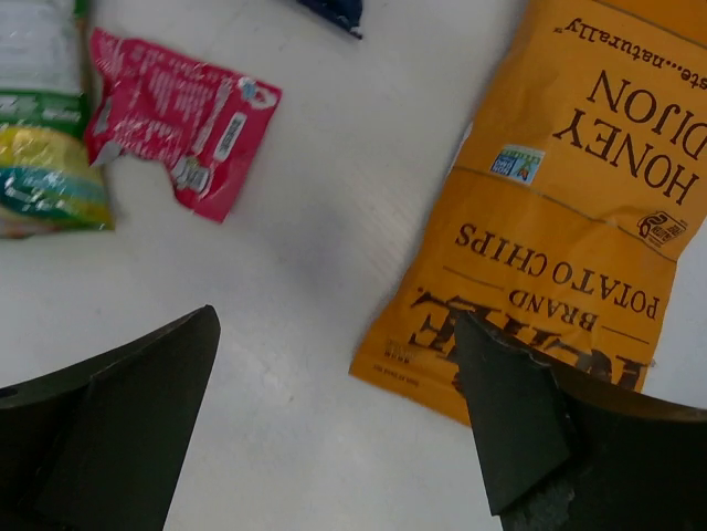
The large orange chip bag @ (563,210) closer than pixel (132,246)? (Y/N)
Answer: Y
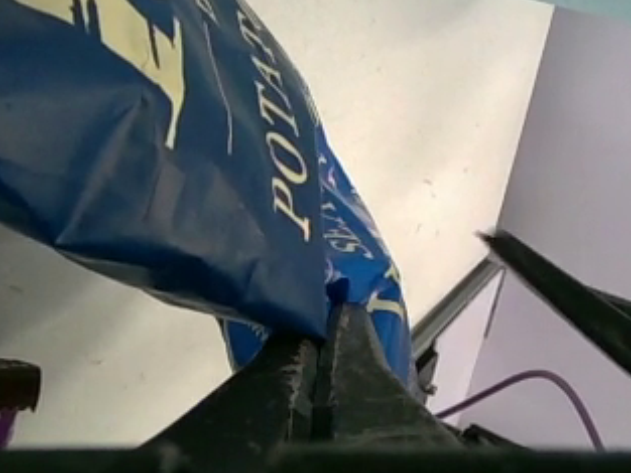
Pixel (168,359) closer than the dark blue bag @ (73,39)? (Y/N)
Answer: N
